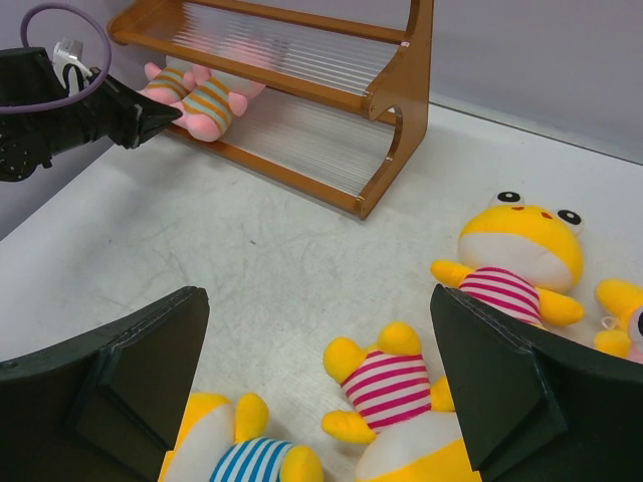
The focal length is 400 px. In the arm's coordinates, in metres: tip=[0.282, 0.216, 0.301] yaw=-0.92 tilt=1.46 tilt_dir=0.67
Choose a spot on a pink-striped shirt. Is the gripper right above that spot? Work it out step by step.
Pink-striped shirt: at (387, 391)
Going straight down, the gripper lands at: (371, 410)
Offset right in the image ≈ 0.016 m
Offset up in the image ≈ 0.014 m
Image right, in the arm's axes = (cos(yaw), sin(yaw)) = (cos(-0.92), sin(-0.92)) = (0.606, -0.796)
Image up, in the arm's axes = (-sin(yaw), cos(yaw)) = (0.796, 0.606)
Move = offset right * image right + offset up * image up = 0.016 * (0.606, -0.796) + 0.014 * (0.796, 0.606) = (0.021, -0.004) m
Goal = tip + move = (0.282, 0.216) + (0.021, -0.004) = (0.303, 0.212) m
Length of the move = sqrt(0.021^2 + (-0.004)^2) = 0.021 m
Lined up (within 0.02 m)? 0.021 >= 0.02, so no
